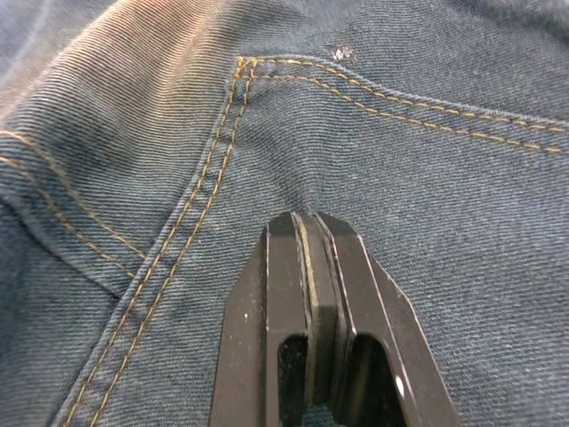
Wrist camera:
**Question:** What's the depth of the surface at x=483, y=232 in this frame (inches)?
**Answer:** The camera is 3.4 inches from the surface at x=483, y=232.

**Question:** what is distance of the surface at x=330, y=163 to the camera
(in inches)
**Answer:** Depth: 4.0 inches.

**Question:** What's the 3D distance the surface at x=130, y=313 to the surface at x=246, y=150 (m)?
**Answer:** Approximately 0.056 metres.

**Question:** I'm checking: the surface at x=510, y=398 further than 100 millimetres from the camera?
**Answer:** no

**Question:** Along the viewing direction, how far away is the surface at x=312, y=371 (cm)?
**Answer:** Close to 6.4 centimetres.

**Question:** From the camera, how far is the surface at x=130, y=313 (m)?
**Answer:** About 0.090 metres.

